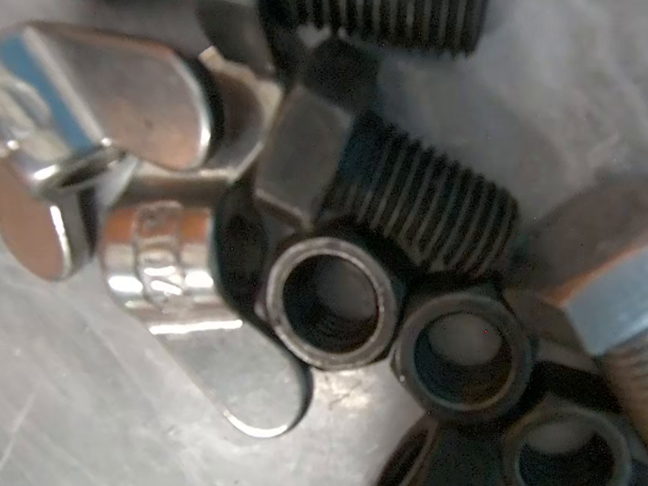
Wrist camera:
Depth to the spot at <579, 142>, please. (Unit: inches)
Answer: 2.6 inches
I want to know how far the spot at <332, 315> is from the spot at <468, 430>. (Unit: inches)
Answer: 1.2 inches
Depth reading at the spot at <41, 111> (inches)?
Answer: 3.0 inches
Need depth of the spot at <332, 315> from the camera. (Unit: inches)
Answer: 3.3 inches
What depth does the camera see the spot at <466, 378> at (inches)?
Answer: 2.9 inches
How far apart, point to point, are the spot at <292, 345> and the spot at <170, 401> (inches)?
Answer: 1.6 inches
Along the viewing direction, how far away is the spot at <292, 345> (inches)?
Answer: 3.0 inches
For the spot at <468, 430> and the spot at <170, 401>, whose distance to the camera is larger?
Answer: The spot at <170, 401>
